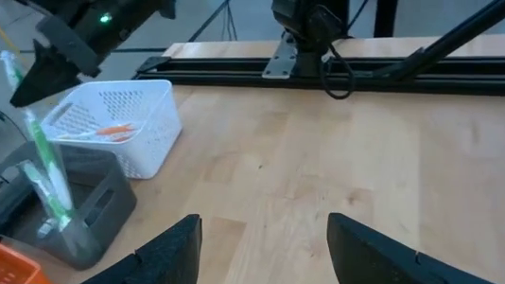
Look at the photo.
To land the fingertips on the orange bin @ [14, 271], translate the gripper 28.9cm to the left, 19.5cm down and 22.0cm forward.
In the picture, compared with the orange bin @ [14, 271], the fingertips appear higher.
